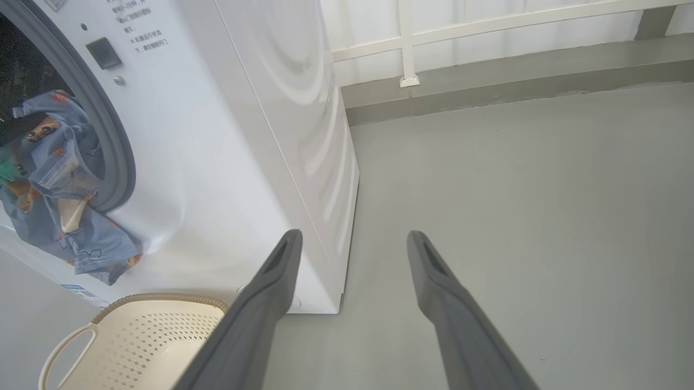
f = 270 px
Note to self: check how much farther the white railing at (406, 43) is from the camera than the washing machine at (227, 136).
29.0 inches
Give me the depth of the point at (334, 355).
18.0 inches
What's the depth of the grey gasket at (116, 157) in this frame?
11.7 inches
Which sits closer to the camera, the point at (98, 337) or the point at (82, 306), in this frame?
The point at (98, 337)
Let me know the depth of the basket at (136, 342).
19.6 inches
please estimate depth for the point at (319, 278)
16.0 inches
